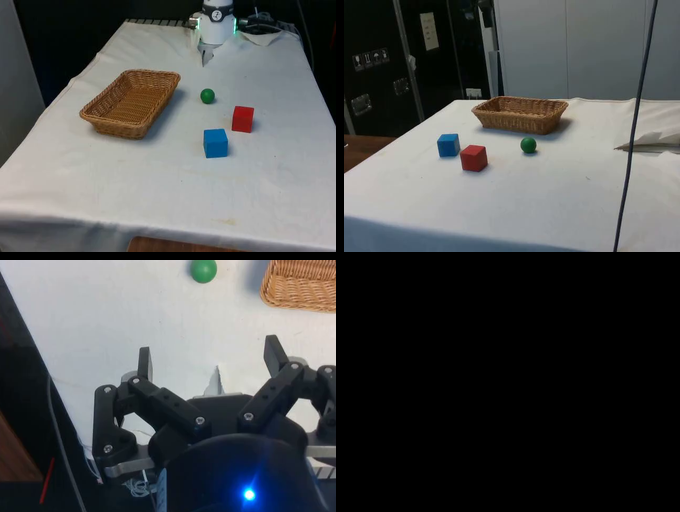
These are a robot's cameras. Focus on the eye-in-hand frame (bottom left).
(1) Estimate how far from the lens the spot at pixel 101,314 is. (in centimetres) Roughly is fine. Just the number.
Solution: 62
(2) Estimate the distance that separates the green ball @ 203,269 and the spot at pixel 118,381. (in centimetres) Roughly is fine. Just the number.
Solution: 34
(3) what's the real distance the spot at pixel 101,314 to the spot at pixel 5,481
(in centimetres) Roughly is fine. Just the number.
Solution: 83
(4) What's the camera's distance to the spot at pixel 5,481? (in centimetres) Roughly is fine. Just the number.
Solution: 114
